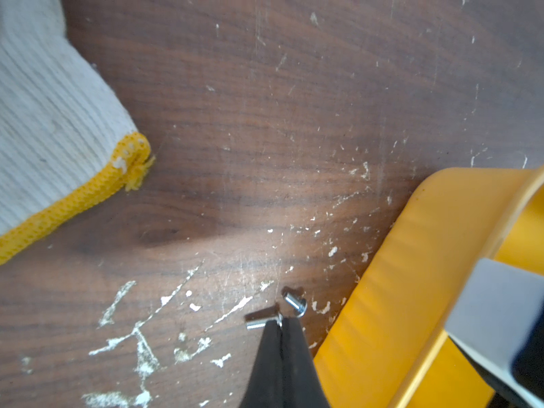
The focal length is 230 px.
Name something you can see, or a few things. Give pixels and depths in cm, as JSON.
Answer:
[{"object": "storage box", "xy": [389, 282], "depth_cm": 14.5}]

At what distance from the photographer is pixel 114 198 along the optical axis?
0.10 meters

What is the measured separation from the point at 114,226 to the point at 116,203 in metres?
0.01

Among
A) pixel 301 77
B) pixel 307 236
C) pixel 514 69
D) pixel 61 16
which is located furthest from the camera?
pixel 514 69

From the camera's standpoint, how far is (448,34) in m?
0.15

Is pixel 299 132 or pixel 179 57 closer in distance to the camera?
pixel 179 57

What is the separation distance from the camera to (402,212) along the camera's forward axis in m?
0.17

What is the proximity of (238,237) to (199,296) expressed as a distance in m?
0.04

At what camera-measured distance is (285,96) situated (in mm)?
121

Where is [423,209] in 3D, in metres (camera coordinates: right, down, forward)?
(0.100, 0.003, 0.150)

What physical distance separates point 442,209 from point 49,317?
0.692ft

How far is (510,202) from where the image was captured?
108 millimetres

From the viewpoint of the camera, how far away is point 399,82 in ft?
0.48

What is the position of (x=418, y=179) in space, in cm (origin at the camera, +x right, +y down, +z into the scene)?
(11.2, -1.8, 17.3)

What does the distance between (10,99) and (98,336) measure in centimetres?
10.1

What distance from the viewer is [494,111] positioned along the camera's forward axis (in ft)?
0.62

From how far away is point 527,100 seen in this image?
20.4cm

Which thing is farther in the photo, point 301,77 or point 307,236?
point 307,236
